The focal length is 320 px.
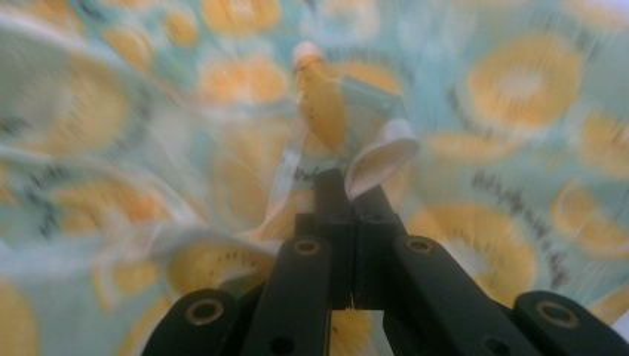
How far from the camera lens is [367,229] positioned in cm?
7.6

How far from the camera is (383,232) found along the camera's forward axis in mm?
76
